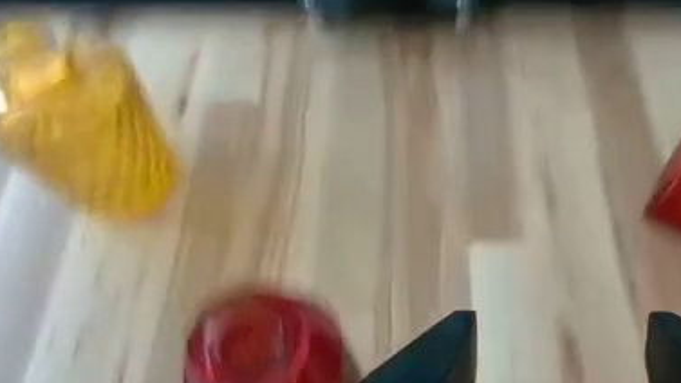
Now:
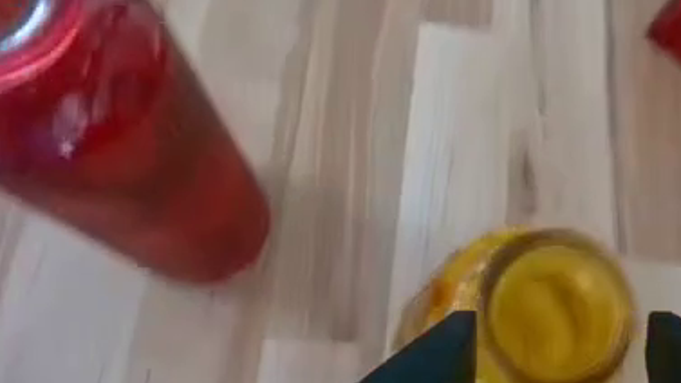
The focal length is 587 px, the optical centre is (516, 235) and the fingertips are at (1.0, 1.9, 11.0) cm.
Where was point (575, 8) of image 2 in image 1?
[584, 208]
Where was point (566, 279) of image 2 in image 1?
out of view
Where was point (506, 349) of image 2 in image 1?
out of view
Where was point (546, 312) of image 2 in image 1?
out of view
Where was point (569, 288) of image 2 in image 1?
out of view
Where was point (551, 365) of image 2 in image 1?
out of view
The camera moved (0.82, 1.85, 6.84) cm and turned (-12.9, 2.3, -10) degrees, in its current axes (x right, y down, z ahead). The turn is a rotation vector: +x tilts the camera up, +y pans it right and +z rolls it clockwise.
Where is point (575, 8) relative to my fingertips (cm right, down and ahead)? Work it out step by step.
Match in image 1: (584, 208)
Lens distortion: small
Without the rotation = (584, 208) rotated by (12.9, -2.3, 10) degrees = (578, 84)
Parallax in y = 84 − 8 = 76 px
Pixels from centre = 84 − 235 = -151 px
Depth = (focal length × move down − pixels from centre × move ahead) / parallax = (587 × 1.85 − (-151) × 6.84) / 76 = (1085.95 − (-1032.84)) / 76 = 2118.79 / 76 = 27.9 cm
Right of the camera = (x − centre x) × depth / focal length = (575 − 516) × 27.9 / 587 = 2.8 cm
Down from the camera = (y − centre y) × depth / focal length = (8 − 235) × 27.9 / 587 = -10.8 cm
From the fingertips = (right, down, depth) − fingertips = (2.8, -10.8, 27.9) − (1.0, 1.9, 11.0) = (1.8, -12.7, 16.9) cm
Between the fingers? no
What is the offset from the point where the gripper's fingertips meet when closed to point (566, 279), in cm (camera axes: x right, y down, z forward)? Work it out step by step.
Match in image 1: out of view, so can't triangulate
Estimated depth ≈ 13.0 cm
Right of the camera = (x − centre x) × depth / focal length = (566 − 516) × 13.0 / 587 = 1.1 cm
Down from the camera = (y − centre y) × depth / focal length = (279 − 235) × 13.0 / 587 = 1.0 cm
From the fingertips = (right, down, depth) − fingertips = (1.1, 1.0, 13.0) − (1.0, 1.9, 11.0) = (0.1, -0.9, 2.0) cm
Between the fingers? no
